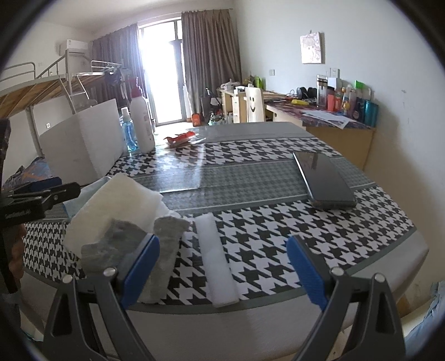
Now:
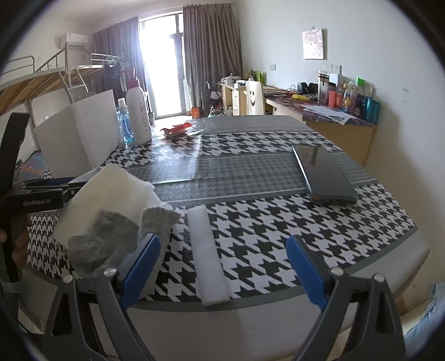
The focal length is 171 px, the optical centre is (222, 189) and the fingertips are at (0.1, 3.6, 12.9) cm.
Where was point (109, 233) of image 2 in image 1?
[120, 241]
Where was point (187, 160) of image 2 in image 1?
[191, 169]
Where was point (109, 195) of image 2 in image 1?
[119, 205]
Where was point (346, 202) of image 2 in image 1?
[346, 206]
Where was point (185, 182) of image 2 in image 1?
[191, 191]
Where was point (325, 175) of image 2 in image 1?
[326, 180]
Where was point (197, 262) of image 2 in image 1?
[207, 267]
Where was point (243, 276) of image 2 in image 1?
[250, 279]
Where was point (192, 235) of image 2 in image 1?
[201, 242]
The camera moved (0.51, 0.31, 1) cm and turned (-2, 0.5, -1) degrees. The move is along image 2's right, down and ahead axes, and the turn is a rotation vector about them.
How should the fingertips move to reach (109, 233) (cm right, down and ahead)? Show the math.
Same point in image 1: (120, 241)
Lens distortion: too large to triangulate
Depth by eye ≈ 13.5 cm
Right of the camera ≈ -11.0 cm
Down from the camera ≈ 4.3 cm
From the fingertips = (right, down, depth) − fingertips = (-11.0, 4.3, 13.5) − (0.1, 3.6, 12.9) = (-11.1, 0.7, 0.6) cm
Between the fingers? no
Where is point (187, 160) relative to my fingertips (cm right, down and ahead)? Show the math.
Same point in image 1: (191, 169)
Lens distortion: small
Without the rotation = (191, 169) rotated by (2, -0.5, 1) degrees = (190, 162)
Parallax in x = 190 − 187 = 3 px, too small to triangulate
Depth by eye ≈ 29.5 cm
Right of the camera ≈ -6.3 cm
Down from the camera ≈ -5.1 cm
From the fingertips = (right, down, depth) − fingertips = (-6.3, -5.1, 29.5) − (0.1, 3.6, 12.9) = (-6.4, -8.7, 16.6) cm
Between the fingers? no
